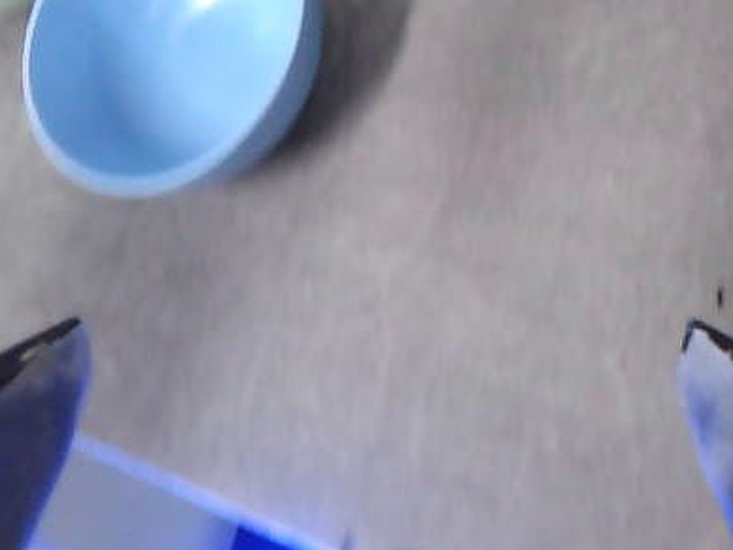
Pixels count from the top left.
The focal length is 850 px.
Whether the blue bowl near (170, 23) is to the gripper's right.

Nope

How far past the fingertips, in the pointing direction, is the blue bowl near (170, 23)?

About 293 millimetres along the axis.

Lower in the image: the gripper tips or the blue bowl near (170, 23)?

In the image, the gripper tips appear lower than the blue bowl near (170, 23).

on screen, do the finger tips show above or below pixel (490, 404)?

In the picture, the finger tips are above pixel (490, 404).

